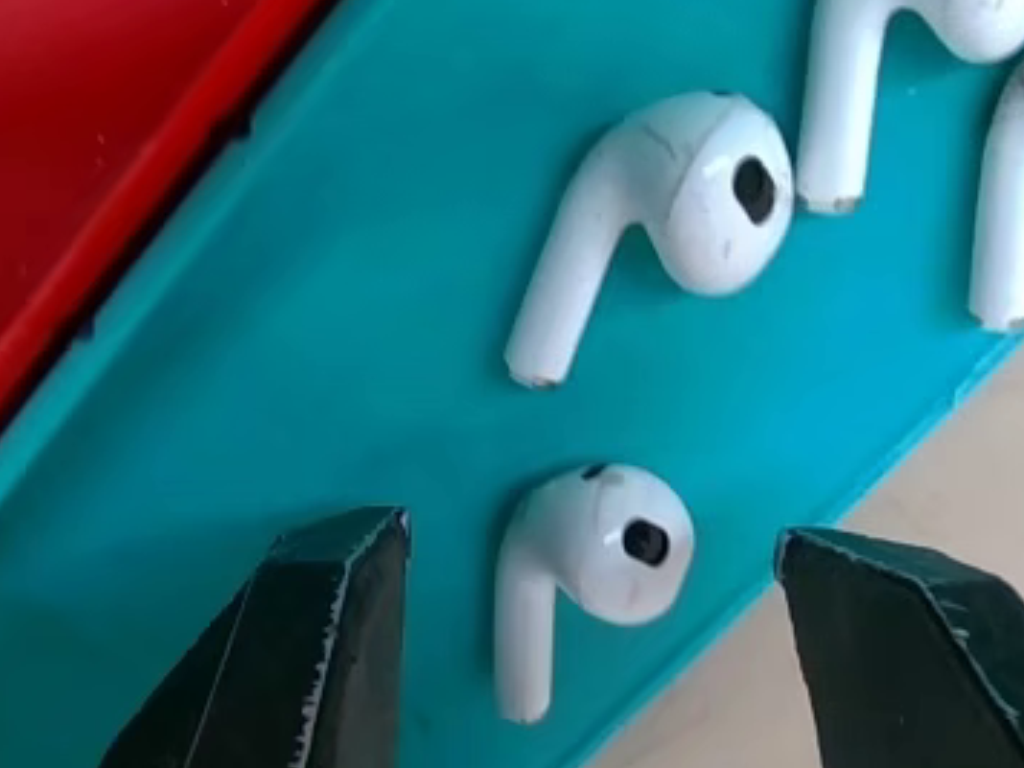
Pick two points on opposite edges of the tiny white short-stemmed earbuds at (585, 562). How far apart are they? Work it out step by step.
Physical size ≈ 2.3 cm
Opposite edges: (492, 641), (672, 489)
Size in the image = √((672 − 492)² + (641 − 489)²) = 236 px
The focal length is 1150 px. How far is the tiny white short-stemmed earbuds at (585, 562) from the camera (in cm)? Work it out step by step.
Distance from the camera = focal length × physical size / size in the image = 1150 × 2.3 / 236 = 11.2 cm
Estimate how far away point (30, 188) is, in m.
0.089
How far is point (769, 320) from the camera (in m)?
0.107
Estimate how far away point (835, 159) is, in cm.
9.7
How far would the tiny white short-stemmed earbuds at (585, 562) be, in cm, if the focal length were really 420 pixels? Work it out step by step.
Distance from the camera = focal length × physical size / size in the image = 420 × 2.3 / 236 = 4.1 cm
